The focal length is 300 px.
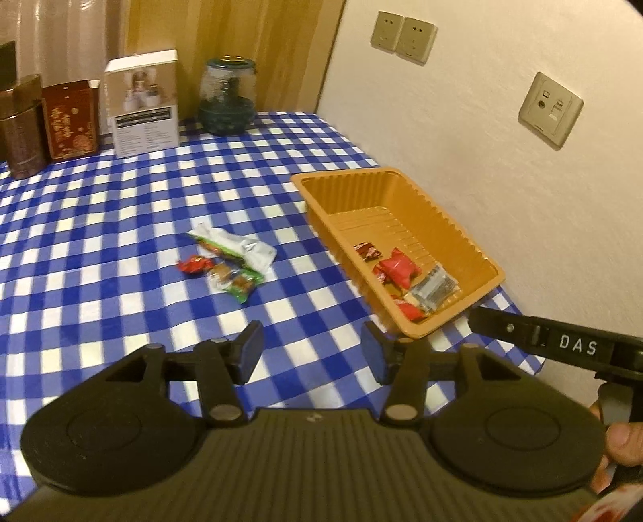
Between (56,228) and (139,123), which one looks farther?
(139,123)

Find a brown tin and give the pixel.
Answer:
[22, 133]

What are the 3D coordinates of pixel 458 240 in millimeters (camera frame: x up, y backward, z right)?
(20, -408, 215)

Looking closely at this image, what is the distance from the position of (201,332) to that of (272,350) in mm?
76

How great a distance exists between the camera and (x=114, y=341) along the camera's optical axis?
25.3cm

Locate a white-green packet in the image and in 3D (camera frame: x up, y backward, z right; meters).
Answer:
(237, 246), at (0.009, -0.352, -0.091)

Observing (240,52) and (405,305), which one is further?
(240,52)

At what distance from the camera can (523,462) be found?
36mm

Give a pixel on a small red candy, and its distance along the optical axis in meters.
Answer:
(195, 265), 0.325 meters

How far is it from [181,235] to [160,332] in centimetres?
14.4

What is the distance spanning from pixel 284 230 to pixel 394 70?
0.412 m

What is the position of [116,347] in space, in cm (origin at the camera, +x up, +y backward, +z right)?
(-9.7, -24.9, -20.2)

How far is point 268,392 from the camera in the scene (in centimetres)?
25.9

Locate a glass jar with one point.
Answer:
(229, 96)

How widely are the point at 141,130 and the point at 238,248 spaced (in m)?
0.338

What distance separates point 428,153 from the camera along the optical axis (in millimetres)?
509

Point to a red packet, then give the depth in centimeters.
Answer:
(398,270), 36.3 centimeters

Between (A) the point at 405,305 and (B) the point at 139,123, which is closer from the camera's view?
(A) the point at 405,305

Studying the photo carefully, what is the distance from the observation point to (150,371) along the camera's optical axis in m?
0.073

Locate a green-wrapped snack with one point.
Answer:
(237, 283)

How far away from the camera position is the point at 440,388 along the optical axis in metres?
0.288

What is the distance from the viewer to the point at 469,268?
39.5 centimetres

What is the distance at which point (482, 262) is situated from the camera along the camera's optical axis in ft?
1.242
